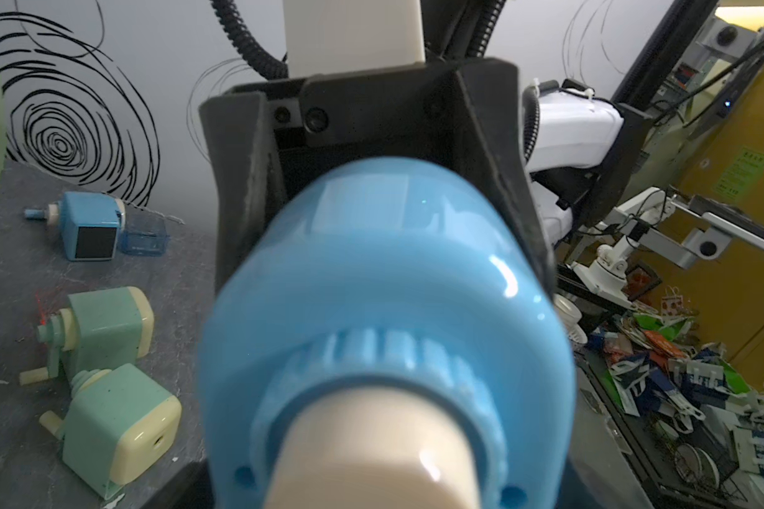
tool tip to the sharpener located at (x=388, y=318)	0.05 metres
